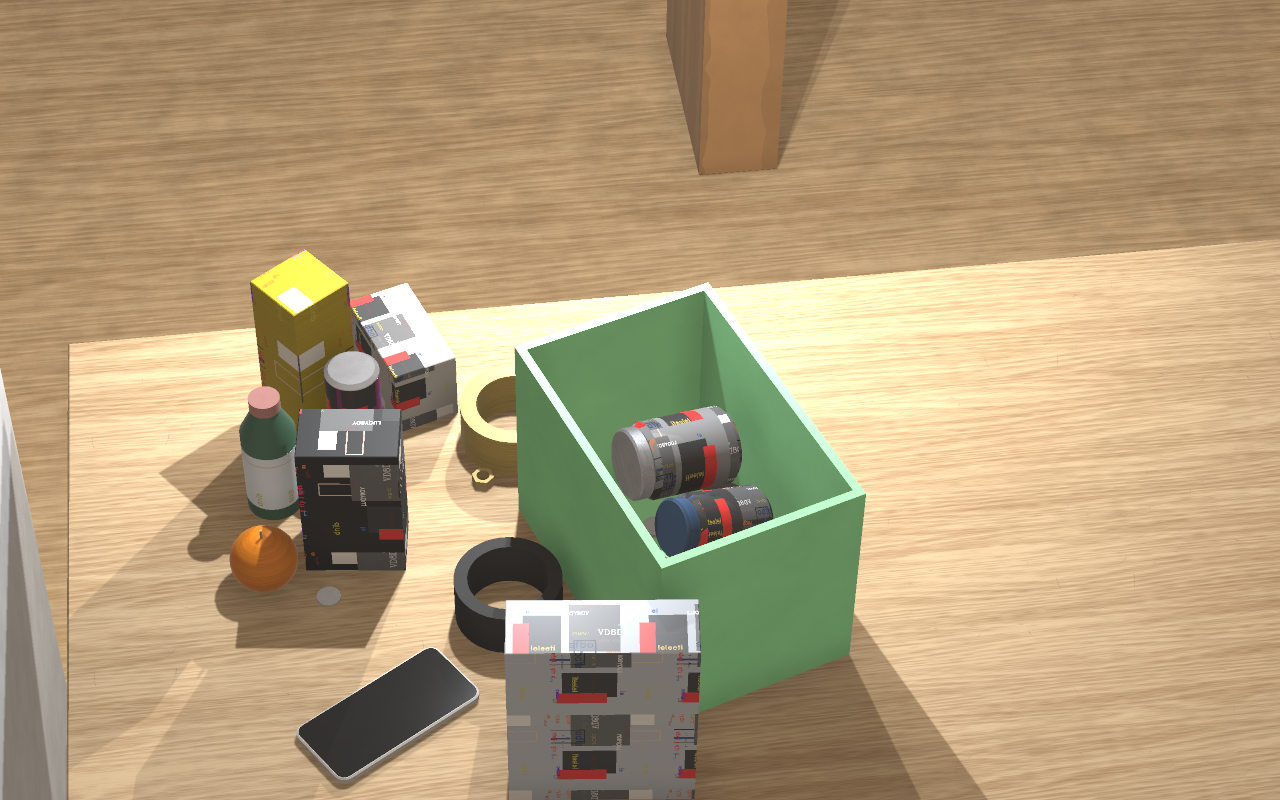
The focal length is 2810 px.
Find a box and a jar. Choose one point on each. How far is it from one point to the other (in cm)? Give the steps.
Box: at (406, 355), depth ~ 276.6 cm
Jar: at (708, 516), depth ~ 254.2 cm
Offset in the image plane ~ 32.8 cm
Depth offset = 276.6 - 254.2 = 22.4 cm
Straight-line distance = sqrt(offset in the image plane**2 + depth offset**2) = sqrt(32.8**2 + 22.4**2) = 39.7 cm
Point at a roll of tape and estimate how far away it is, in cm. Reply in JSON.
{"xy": [499, 568], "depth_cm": 265.2}
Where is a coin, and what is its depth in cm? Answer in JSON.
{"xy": [328, 596], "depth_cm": 264.7}
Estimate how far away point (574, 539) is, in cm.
259.4
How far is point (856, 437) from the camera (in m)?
2.81
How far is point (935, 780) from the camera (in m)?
2.51
